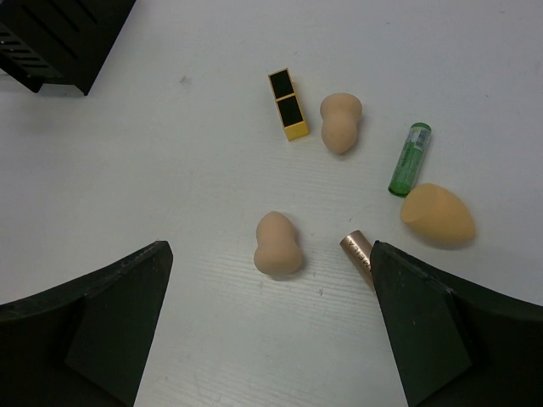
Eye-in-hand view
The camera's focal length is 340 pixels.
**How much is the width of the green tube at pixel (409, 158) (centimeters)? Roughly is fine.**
2 cm

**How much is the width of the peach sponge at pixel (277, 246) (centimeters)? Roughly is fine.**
3 cm

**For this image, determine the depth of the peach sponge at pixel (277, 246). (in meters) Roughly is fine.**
0.27 m

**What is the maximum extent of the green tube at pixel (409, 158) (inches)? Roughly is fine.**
3 in

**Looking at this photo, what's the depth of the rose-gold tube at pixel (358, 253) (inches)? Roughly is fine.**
10 in

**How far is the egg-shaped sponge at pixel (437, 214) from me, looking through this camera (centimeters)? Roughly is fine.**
24 cm

